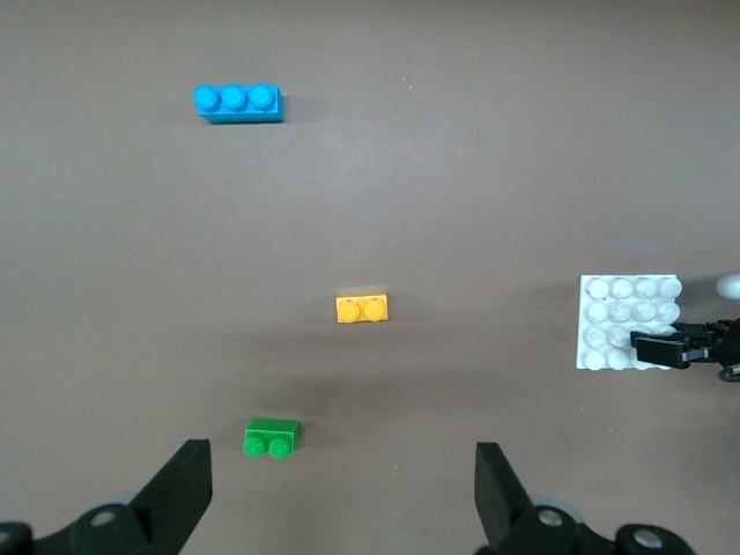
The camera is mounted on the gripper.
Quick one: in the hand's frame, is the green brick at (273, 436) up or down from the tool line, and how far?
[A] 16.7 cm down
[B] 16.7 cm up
A
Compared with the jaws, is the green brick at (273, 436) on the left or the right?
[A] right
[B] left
B
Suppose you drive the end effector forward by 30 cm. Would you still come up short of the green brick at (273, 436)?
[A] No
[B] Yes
B
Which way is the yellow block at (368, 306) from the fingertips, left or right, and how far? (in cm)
0.3 cm to the right
